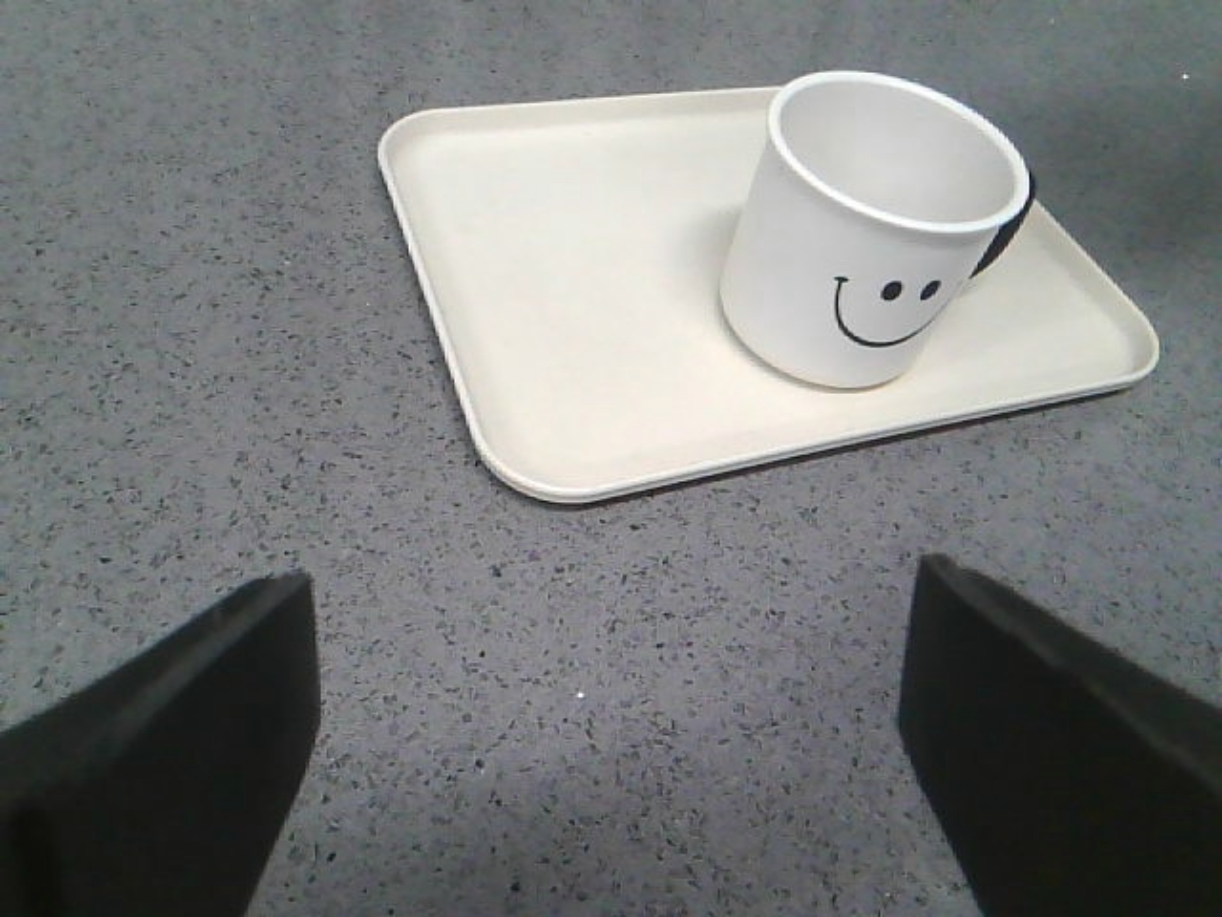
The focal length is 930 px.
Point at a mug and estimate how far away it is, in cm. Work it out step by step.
Position in the image: (888, 191)
Edge pixels: (834, 386), (919, 85)
Apparent span = √((919 − 834)² + (386 − 85)²) = 313 px
Actual span ≈ 11.7 cm
Distance from the camera = focal length × actual span ÷ apparent span = 930 × 11.7 ÷ 313 = 34.8 cm
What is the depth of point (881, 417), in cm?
36.6
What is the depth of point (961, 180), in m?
0.35
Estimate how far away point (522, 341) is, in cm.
36.2
